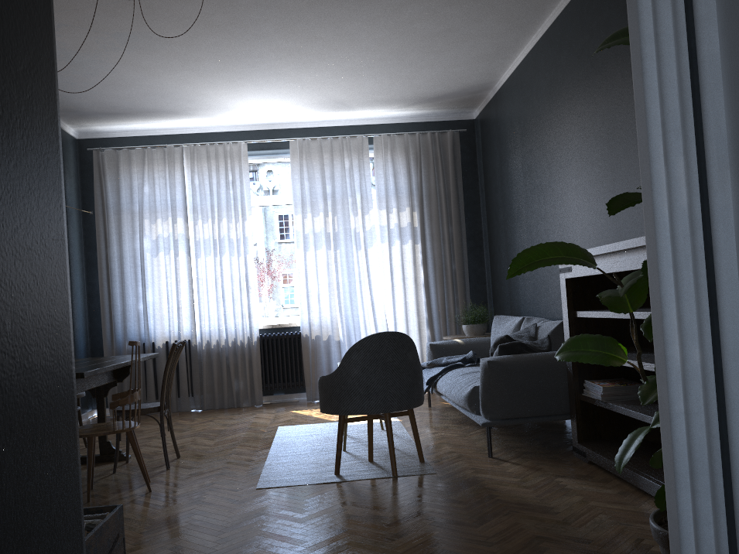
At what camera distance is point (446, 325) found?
23.9ft

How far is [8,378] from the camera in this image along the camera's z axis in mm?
1431

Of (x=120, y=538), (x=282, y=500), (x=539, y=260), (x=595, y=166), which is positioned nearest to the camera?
(x=539, y=260)

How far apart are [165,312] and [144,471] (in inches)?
138

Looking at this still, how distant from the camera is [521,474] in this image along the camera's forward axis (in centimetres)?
365

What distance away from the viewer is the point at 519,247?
6260 millimetres

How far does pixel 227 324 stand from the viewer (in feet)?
23.4

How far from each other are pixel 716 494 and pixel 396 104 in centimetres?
664

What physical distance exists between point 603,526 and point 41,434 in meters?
2.17

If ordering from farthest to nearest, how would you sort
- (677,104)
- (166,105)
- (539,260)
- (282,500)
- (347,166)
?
(347,166), (166,105), (282,500), (539,260), (677,104)

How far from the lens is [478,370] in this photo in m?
5.16

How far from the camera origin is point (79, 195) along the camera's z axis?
23.9 ft

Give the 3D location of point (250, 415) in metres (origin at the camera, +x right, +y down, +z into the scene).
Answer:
(-1.13, 1.32, 6.48)

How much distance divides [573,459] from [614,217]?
1.49 meters

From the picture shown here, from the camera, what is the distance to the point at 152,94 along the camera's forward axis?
621 cm

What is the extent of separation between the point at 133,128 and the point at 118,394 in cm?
401

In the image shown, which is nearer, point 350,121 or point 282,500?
point 282,500

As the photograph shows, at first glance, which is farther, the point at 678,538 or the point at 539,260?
the point at 539,260

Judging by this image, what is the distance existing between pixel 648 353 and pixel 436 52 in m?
3.24

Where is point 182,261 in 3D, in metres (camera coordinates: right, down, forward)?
(-1.96, -0.16, 7.20)

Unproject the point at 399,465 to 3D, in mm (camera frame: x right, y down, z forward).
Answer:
(179, 1115, 4040)

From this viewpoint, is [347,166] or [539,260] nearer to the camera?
[539,260]

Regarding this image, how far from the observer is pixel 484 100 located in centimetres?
712
